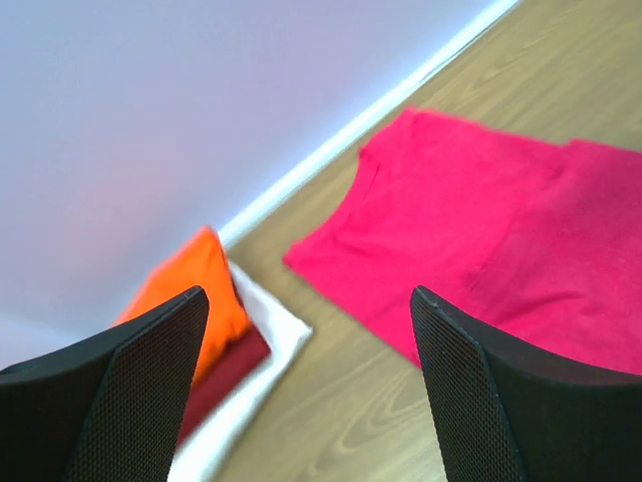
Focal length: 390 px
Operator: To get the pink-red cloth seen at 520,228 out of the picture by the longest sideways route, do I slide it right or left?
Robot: Left
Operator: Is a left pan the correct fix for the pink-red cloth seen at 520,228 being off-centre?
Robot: No
